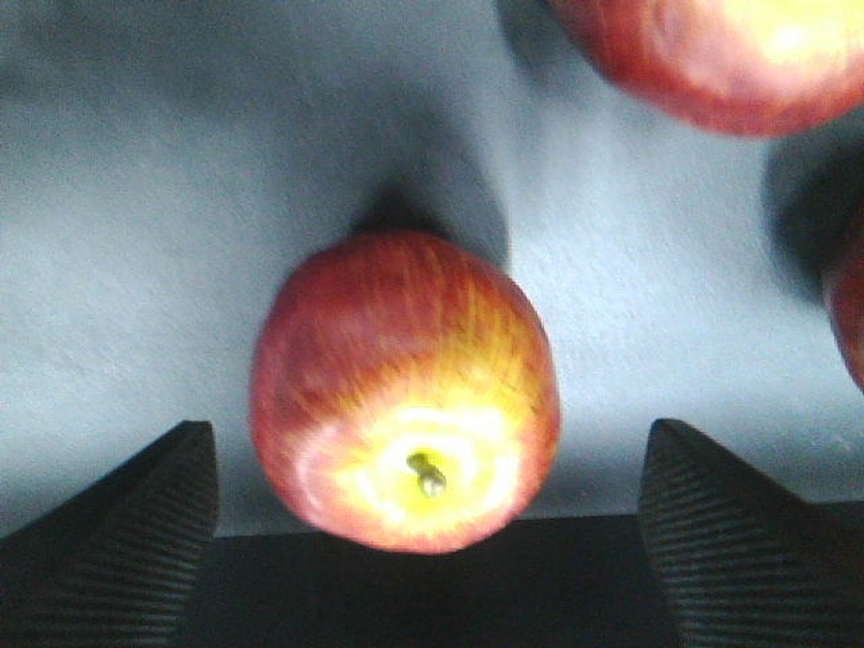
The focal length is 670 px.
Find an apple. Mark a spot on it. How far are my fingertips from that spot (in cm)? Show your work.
Where the fingertips would meet: pixel (430, 468), depth: about 12.0 cm
Apple: pixel (392, 377), depth: about 13.6 cm
Ahead = object depth - fingertip depth = 13.6 - 12.0 = 1.6 cm
Right of the fingertips: about -0.8 cm
Down from the fingertips: about -1.5 cm
Total distance = sqrt(ahead^2 + right^2 + down^2) = sqrt(1.6^2 + (-0.8)^2 + (-1.5)^2) = 2.3 cm
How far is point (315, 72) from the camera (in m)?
0.187
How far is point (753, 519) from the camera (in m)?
0.086
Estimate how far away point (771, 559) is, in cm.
8.2
